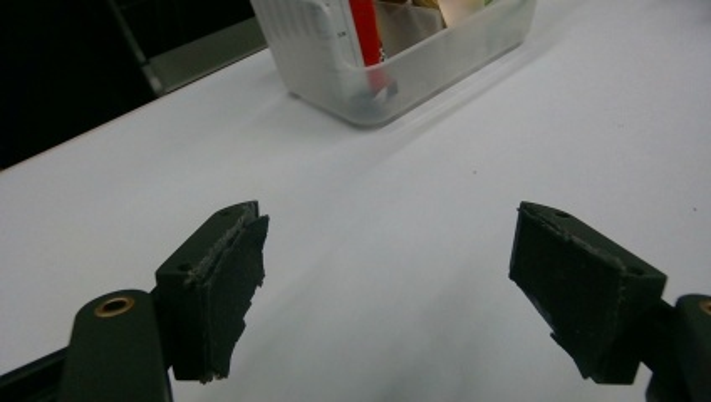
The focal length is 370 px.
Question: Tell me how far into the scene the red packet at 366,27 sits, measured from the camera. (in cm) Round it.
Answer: 23

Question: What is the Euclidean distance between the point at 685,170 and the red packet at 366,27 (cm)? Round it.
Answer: 20

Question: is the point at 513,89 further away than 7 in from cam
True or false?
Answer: true

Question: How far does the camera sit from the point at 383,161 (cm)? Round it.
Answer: 25

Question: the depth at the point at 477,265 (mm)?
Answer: 177

